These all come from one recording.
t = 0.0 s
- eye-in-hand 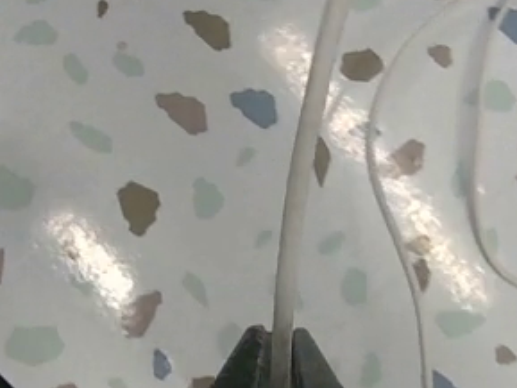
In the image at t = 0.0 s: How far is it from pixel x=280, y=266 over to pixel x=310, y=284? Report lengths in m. 0.015 m
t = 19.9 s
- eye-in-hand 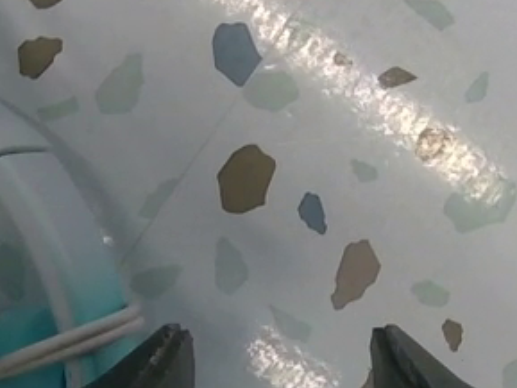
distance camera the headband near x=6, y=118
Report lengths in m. 0.153 m
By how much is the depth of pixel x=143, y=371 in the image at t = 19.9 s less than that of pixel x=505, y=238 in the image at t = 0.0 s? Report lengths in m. 0.166 m
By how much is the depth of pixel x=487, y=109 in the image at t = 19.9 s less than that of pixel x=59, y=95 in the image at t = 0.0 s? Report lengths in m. 0.065 m
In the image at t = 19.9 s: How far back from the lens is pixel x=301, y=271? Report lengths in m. 0.196 m
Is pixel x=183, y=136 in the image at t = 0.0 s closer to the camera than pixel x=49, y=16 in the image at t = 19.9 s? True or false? false
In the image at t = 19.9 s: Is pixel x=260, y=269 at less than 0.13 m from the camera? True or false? false
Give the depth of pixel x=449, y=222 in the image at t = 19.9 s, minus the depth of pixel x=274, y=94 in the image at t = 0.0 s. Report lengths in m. -0.068 m
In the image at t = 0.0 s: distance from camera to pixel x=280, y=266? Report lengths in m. 0.267 m
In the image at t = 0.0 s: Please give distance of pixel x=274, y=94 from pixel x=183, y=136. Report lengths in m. 0.037 m
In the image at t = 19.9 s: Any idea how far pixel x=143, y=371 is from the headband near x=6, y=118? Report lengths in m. 0.070 m
